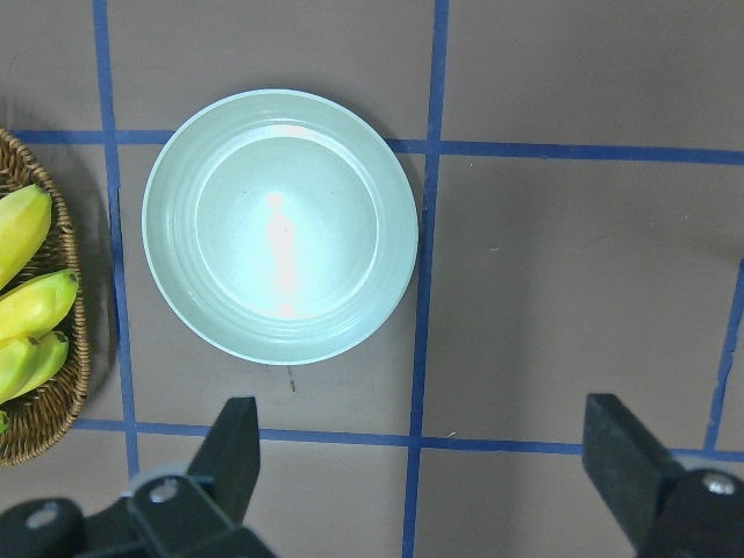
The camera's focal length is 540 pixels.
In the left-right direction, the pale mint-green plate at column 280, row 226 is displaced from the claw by 92 millimeters to the left.
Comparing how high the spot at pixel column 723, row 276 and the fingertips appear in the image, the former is higher.
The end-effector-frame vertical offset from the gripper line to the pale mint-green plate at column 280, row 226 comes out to 25 millimeters up.
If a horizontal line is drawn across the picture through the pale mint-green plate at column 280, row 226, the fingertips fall below it.
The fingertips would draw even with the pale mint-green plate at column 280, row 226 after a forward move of 255 millimeters.
